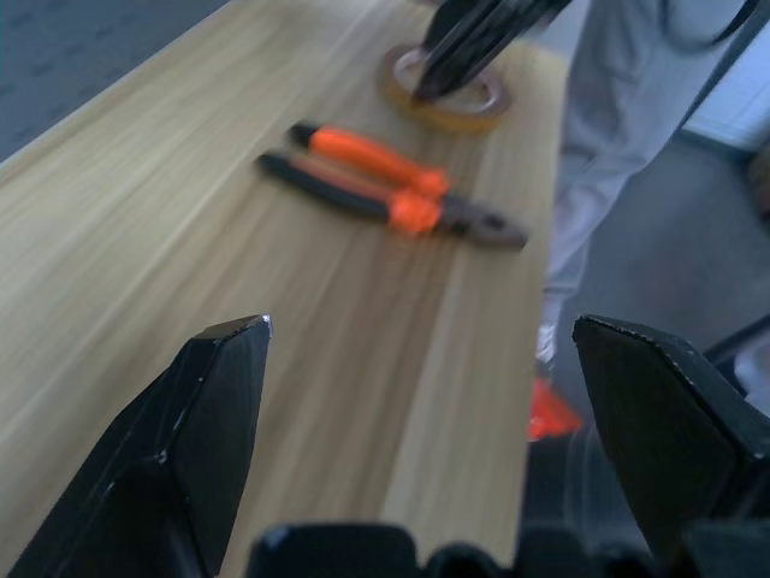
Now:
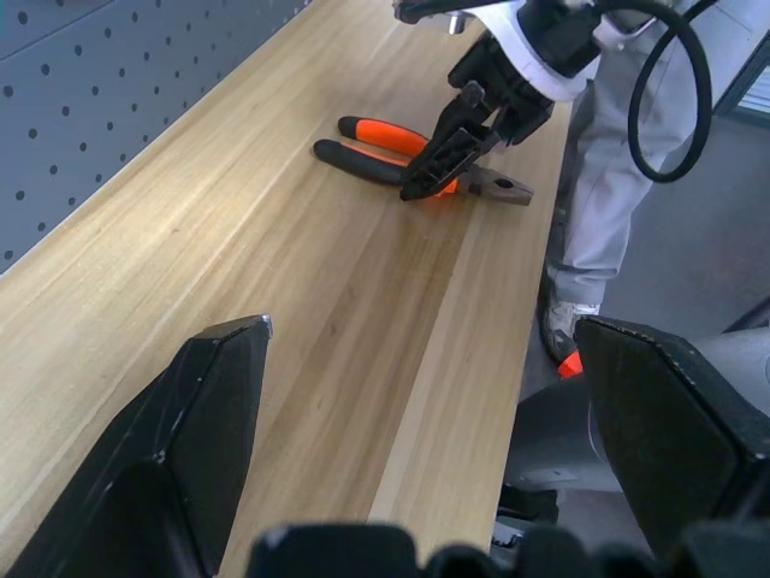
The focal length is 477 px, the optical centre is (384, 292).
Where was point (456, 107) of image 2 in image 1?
moved
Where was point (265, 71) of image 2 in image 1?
[199, 56]
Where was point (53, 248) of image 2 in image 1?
out of view
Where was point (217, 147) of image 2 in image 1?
[127, 153]
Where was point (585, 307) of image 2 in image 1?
[540, 326]
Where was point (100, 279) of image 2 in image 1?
out of view
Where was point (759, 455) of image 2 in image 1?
on the gripper
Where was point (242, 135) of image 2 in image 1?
[163, 139]
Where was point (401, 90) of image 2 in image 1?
[368, 94]
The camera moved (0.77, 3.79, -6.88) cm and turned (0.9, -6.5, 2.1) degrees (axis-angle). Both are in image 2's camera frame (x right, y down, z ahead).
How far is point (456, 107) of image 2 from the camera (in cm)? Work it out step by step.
Same point in image 1: it moved, so can't triangulate
Depth by eye ~ 27.4 cm
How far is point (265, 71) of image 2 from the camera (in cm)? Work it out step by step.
Same point in image 1: (199, 56)
Lens distortion: small
Corrected for the turn = (199, 56) rotated by (-0.9, 6.5, -2.1) degrees = (252, 79)
Disparity in x = 252 - 265 = -13 px
Pixels from centre = 252 - 384 = -132 px
Depth = (focal length * move right - pixels from centre * move ahead) / disparity = (477 * 0.77 - (-132) * (-6.88)) / (-13) = (367.29 - 908.16) / (-13) = -540.87 / (-13) = 41.6 cm
